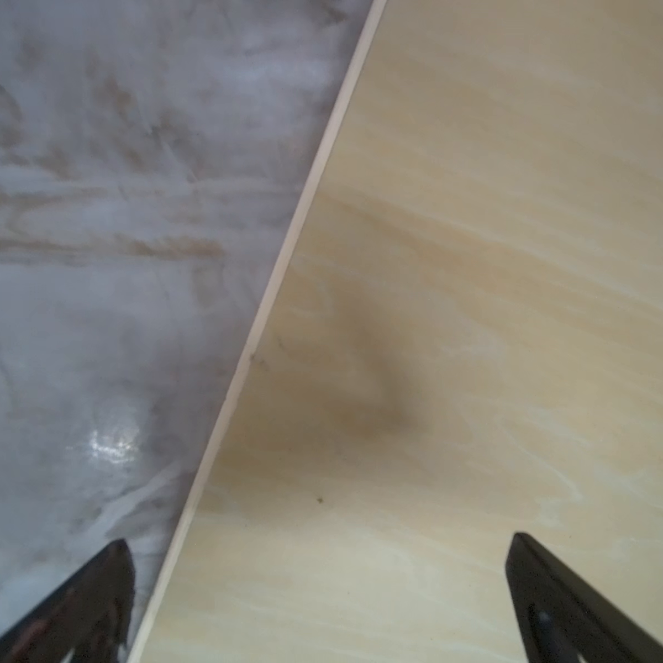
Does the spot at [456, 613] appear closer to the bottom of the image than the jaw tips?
Yes.
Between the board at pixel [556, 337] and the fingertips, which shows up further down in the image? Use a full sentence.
In the image, the fingertips appear further down.
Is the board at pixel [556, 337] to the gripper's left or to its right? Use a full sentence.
The lateral correction needed for the board at pixel [556, 337] is to the right.
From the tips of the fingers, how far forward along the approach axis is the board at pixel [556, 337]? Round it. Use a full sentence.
Looking down the gripper's axis, the fingertips are behind the board at pixel [556, 337] by 6 cm.
